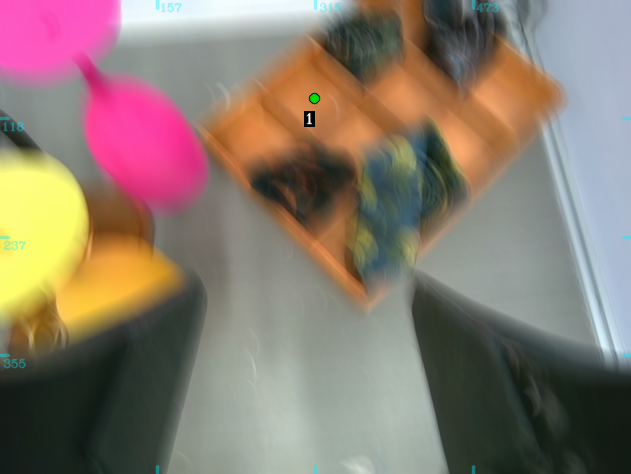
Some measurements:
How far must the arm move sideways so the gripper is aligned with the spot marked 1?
right: 0.007 m
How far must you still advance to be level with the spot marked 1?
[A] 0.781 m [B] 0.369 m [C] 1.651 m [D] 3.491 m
B
